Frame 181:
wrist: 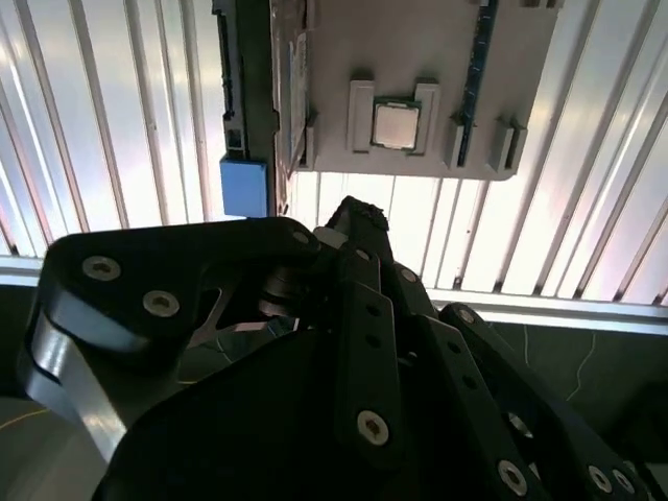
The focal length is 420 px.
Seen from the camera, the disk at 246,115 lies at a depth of 17 cm.
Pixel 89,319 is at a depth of 7 cm.
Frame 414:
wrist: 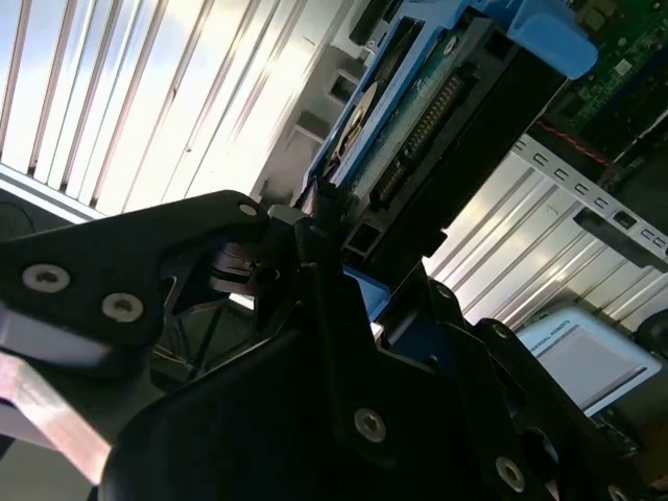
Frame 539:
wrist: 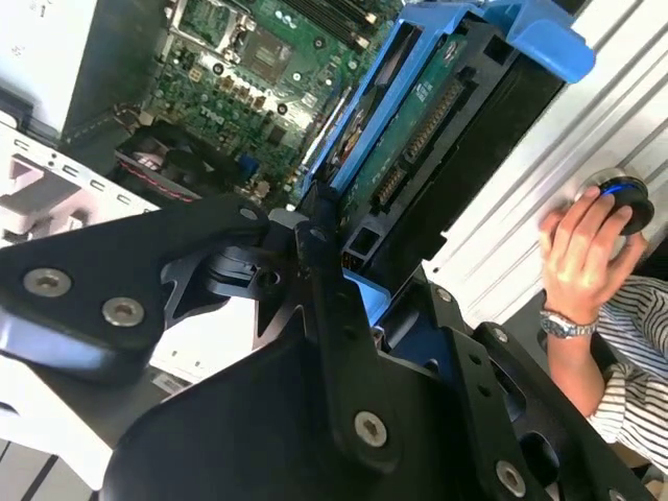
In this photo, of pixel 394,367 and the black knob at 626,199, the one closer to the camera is pixel 394,367.
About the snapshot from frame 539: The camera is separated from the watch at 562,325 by 54 cm.
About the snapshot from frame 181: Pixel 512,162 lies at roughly 31 cm from the camera.
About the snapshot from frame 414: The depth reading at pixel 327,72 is 44 cm.
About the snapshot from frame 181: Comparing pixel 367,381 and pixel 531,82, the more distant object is pixel 531,82.
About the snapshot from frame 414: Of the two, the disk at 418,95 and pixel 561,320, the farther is pixel 561,320.
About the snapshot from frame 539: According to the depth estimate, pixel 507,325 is 64 cm from the camera.
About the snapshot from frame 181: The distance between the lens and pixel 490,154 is 32 cm.
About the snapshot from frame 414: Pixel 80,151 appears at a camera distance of 50 cm.
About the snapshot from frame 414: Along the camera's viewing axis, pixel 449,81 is 11 cm out.
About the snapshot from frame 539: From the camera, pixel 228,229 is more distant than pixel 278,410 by 4 cm.
